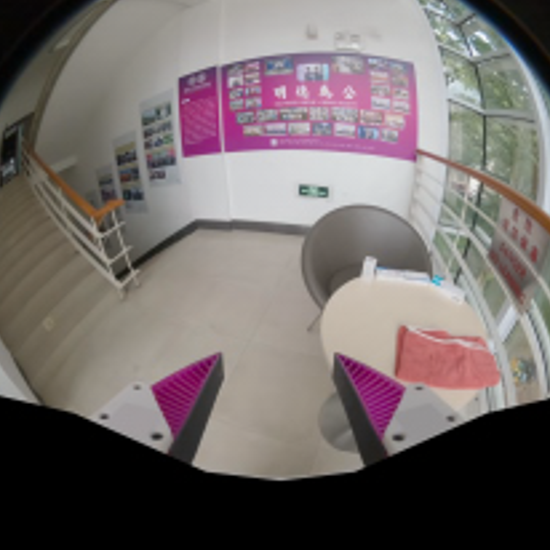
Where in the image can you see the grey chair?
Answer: x=361, y=244
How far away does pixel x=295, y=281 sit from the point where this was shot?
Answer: 2.17 metres
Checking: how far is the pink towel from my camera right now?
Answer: 0.46 metres
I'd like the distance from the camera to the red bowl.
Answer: I can't tell, because I don't see any red bowl.
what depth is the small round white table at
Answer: 0.66 metres
